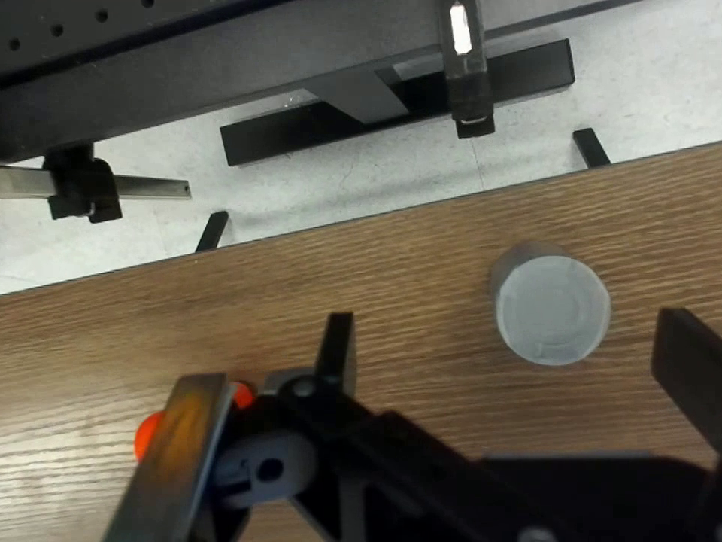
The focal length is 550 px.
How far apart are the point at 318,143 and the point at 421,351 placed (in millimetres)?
711

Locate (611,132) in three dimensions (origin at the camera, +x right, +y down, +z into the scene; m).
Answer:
(0.403, -0.224, 0.858)

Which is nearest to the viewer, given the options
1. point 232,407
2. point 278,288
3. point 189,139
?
point 232,407

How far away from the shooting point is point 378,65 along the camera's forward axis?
274 millimetres

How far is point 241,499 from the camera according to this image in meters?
0.109

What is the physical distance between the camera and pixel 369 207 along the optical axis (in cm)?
95.1

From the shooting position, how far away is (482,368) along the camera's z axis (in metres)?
0.274

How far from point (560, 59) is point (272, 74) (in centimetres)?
71.2

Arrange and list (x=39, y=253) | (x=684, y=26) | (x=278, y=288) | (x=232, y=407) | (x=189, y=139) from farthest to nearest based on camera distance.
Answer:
1. (x=39, y=253)
2. (x=189, y=139)
3. (x=684, y=26)
4. (x=278, y=288)
5. (x=232, y=407)

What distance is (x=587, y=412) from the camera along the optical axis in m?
0.264

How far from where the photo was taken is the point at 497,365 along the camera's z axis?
272 millimetres

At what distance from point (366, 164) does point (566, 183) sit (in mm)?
709

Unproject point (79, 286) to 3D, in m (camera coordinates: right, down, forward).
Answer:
(-0.156, 0.009, 0.323)

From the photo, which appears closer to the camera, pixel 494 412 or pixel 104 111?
pixel 494 412

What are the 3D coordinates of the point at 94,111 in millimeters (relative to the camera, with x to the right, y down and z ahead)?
(-140, -84, 306)

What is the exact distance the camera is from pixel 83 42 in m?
0.291

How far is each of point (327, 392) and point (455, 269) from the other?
170mm

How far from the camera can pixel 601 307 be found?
0.199 metres

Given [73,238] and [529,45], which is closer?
[529,45]

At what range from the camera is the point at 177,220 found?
1036mm

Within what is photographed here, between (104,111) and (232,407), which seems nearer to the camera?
(232,407)

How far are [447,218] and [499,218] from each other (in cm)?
2.6

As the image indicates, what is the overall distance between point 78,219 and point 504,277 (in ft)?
3.435
